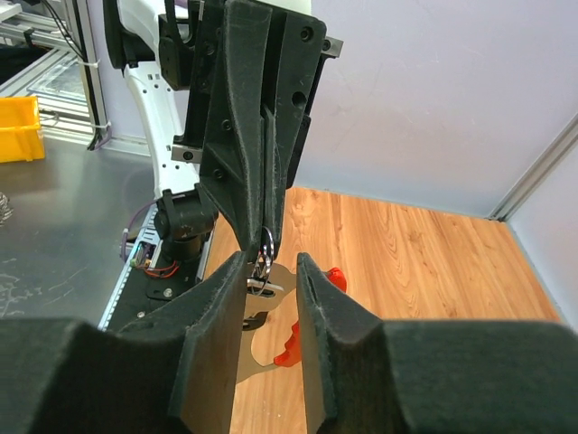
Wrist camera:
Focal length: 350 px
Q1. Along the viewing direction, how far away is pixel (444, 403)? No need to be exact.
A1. 29 mm

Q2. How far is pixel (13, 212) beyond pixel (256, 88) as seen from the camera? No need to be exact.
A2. 439 mm

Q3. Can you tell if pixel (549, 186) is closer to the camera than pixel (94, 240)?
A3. No

